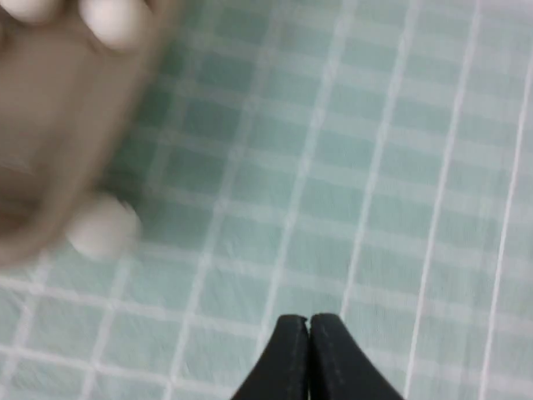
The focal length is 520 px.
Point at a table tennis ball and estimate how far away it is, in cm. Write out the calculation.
Pixel: (114, 18)
Edges: (86, 24), (147, 24)
Span in pixels = 147 - 86 = 61 px
Real span: about 4.1 cm
Distance from the camera = focal length * real span / span in pixels = 520 * 4.1 / 61 = 35.0 cm
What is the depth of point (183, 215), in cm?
34.3
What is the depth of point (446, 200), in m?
0.36
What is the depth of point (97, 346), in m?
0.32
